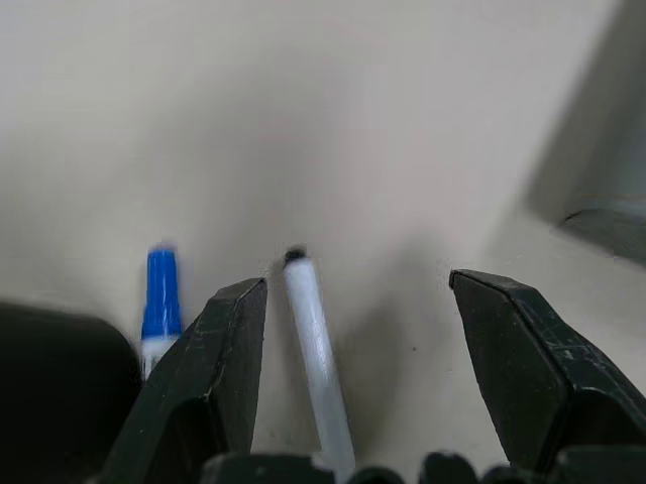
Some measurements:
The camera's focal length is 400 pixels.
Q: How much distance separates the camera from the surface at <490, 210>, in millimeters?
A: ~119 millimeters
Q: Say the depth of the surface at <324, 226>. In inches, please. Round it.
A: ~5 inches
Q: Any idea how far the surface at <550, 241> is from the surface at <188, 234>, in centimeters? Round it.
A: ~12 centimeters
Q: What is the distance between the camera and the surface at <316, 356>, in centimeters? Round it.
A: ~12 centimeters
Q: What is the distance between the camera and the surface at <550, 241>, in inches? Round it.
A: ~4 inches
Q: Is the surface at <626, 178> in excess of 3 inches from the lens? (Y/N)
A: Y
